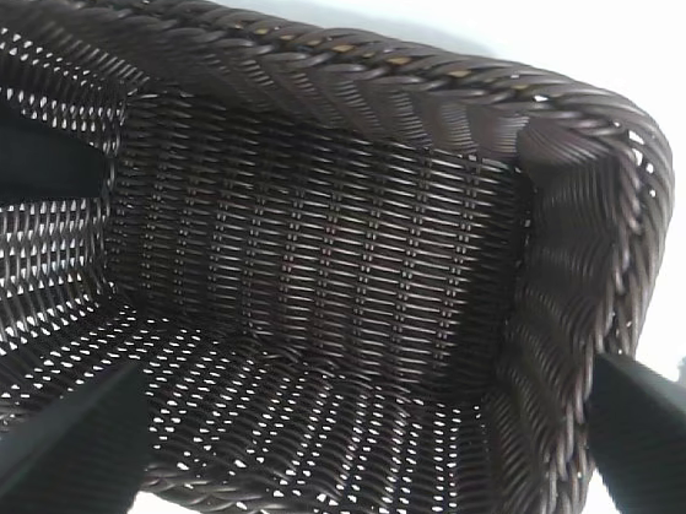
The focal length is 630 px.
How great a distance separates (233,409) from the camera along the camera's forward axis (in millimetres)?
294

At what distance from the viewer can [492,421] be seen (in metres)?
0.286

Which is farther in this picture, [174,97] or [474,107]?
[174,97]

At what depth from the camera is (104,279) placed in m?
0.342

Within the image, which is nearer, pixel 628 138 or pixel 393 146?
pixel 628 138

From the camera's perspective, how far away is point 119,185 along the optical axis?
13.11 inches

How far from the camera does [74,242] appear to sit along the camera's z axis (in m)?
0.326

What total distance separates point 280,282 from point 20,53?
0.501 ft

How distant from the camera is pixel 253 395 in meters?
0.305

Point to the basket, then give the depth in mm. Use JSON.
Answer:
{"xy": [330, 54], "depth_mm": 213}

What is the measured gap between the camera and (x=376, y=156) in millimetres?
306

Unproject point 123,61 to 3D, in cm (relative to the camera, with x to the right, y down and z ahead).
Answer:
(-10.1, -9.0, 29.3)

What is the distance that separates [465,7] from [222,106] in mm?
129

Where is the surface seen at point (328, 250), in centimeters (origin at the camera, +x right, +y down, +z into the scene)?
(-0.7, -0.3, 31.6)

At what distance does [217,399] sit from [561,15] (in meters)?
0.242

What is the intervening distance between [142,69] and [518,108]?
7.31 inches

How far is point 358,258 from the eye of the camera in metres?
0.313
